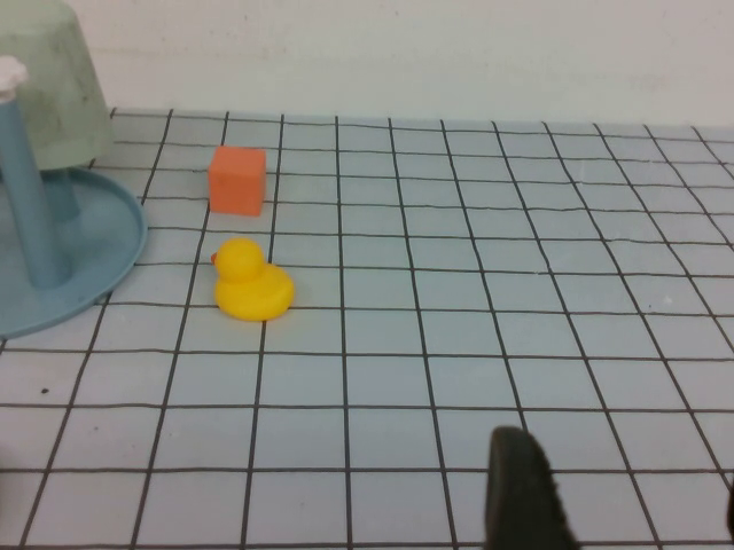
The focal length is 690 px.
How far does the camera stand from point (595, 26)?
53.7cm

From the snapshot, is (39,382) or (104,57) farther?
(104,57)

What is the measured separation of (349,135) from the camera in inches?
21.55

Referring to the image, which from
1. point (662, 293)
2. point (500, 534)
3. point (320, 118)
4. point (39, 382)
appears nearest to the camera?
point (500, 534)

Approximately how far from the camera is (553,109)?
22.86 inches

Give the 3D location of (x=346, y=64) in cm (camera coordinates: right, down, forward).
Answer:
(-0.9, -17.0, 54.1)

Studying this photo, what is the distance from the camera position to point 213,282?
0.408 m

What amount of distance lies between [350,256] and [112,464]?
190mm

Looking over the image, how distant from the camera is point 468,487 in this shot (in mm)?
324

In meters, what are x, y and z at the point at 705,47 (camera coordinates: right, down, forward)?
(0.277, -0.188, 0.556)

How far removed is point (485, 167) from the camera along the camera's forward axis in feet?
1.735

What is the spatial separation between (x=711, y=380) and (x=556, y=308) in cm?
9.1

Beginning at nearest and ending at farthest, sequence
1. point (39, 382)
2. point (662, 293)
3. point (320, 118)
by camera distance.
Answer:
point (39, 382) < point (662, 293) < point (320, 118)

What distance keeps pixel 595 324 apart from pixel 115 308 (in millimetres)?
277

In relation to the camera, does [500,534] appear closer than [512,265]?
Yes

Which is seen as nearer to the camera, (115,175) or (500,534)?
(500,534)

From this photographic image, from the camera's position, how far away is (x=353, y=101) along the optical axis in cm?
56.1

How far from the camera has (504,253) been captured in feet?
1.491

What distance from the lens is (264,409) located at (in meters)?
0.346

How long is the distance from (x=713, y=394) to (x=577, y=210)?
167mm

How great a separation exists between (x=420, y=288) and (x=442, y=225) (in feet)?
0.220

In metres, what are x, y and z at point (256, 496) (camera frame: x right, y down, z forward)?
(-0.045, 0.096, 0.311)

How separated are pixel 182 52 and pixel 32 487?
13.50 inches
